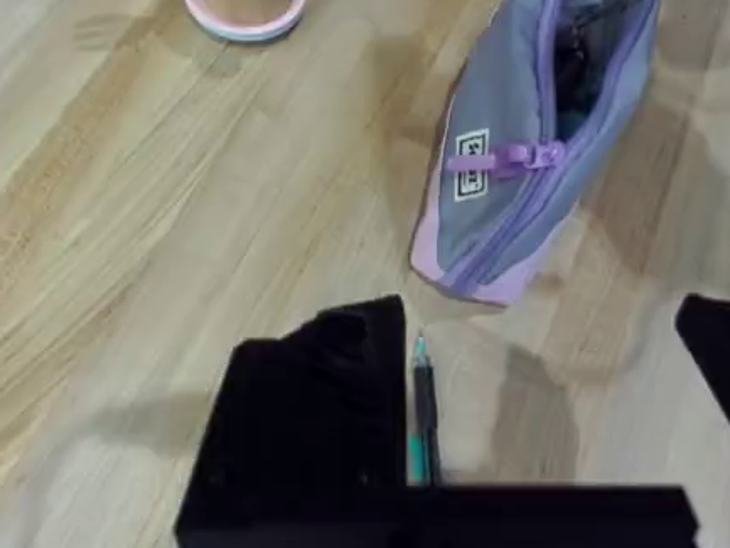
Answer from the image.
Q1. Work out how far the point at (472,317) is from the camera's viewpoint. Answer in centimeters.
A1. Around 36.3 cm

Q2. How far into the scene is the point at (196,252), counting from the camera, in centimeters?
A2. Around 35.9 cm

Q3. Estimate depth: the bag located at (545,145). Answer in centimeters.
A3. Around 29.4 cm

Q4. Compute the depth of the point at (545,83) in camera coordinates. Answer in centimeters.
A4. Around 30.4 cm

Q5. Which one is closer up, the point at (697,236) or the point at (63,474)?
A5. The point at (63,474)

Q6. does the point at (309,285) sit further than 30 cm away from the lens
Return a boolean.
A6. True

